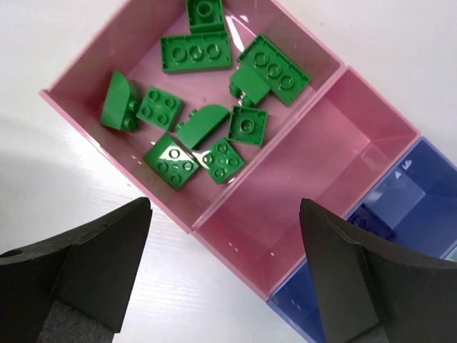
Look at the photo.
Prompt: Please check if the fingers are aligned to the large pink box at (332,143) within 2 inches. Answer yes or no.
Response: no

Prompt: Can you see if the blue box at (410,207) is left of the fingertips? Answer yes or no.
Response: no

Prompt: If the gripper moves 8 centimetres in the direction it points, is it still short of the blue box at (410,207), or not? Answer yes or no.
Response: no

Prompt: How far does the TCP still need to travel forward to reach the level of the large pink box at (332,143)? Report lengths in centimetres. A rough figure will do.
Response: 11 centimetres

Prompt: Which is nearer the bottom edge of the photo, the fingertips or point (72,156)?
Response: the fingertips

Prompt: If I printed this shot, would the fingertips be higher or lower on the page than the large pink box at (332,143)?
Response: lower

